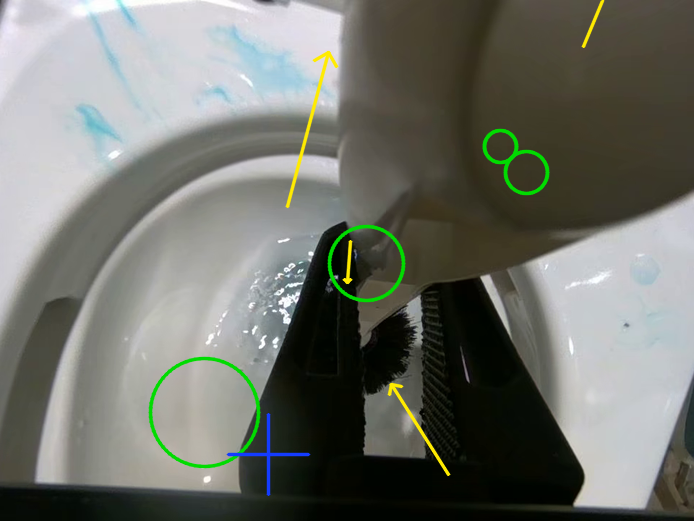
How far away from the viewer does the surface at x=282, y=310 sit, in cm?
41.0 centimetres
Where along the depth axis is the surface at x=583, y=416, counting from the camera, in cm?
22.8 centimetres
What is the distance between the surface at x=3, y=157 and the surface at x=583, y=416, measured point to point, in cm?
31.6 centimetres
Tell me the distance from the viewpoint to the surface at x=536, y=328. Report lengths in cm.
24.3 centimetres
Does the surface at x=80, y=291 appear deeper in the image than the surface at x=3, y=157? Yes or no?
Yes
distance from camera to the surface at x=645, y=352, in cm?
23.1 centimetres
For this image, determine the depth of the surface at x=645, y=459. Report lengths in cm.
22.7 centimetres
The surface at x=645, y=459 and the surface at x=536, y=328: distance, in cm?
8.0 centimetres
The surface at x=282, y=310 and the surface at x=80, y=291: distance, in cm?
17.0 centimetres
